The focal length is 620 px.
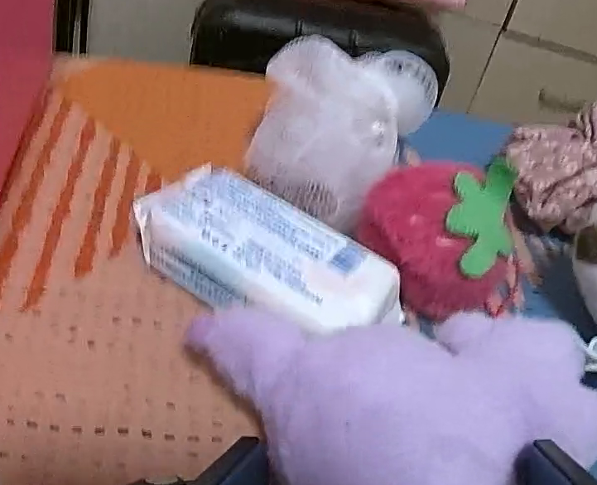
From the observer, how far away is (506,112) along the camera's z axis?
1100 mm

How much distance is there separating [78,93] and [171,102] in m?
0.047

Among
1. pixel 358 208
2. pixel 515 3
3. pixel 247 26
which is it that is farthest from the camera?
pixel 515 3

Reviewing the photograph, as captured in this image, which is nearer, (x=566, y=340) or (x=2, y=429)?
(x=2, y=429)

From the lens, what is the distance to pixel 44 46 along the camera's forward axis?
262 mm

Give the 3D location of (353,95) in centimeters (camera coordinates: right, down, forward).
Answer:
(2.0, -5.5, 22.8)

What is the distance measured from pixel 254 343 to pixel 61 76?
204mm

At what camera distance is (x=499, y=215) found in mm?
216

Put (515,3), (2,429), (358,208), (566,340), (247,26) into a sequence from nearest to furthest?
(2,429)
(566,340)
(358,208)
(247,26)
(515,3)

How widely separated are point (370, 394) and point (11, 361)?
107 millimetres

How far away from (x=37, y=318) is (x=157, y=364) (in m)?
0.042

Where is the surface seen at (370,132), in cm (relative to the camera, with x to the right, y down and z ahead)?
(2.7, -4.2, 23.1)

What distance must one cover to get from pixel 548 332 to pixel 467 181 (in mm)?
66

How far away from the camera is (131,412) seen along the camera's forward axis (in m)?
0.164

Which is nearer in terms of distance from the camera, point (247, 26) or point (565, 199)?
point (565, 199)

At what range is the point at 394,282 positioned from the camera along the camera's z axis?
0.650 feet

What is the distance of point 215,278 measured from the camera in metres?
0.189

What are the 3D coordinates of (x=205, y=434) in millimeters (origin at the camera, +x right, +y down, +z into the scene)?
(-27, 52, 163)

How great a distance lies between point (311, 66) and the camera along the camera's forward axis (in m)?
0.231

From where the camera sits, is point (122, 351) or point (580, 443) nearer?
point (580, 443)

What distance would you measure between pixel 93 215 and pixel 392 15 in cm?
69.7

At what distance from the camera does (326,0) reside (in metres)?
0.802

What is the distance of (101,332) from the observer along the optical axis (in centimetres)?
18.2
